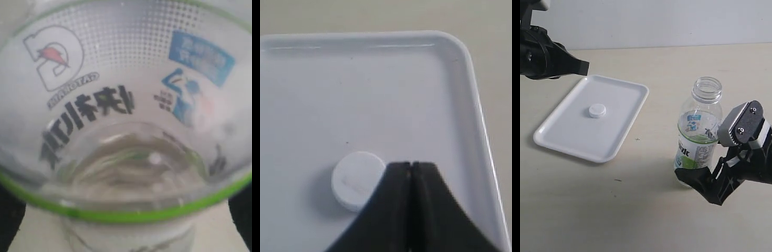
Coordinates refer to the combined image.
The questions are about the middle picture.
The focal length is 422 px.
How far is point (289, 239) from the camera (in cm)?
29.6
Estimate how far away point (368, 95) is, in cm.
36.0
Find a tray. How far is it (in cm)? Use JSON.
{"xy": [309, 91], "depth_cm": 35.7}
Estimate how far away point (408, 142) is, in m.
0.341
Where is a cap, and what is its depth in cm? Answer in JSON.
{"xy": [351, 180], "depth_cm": 30.8}
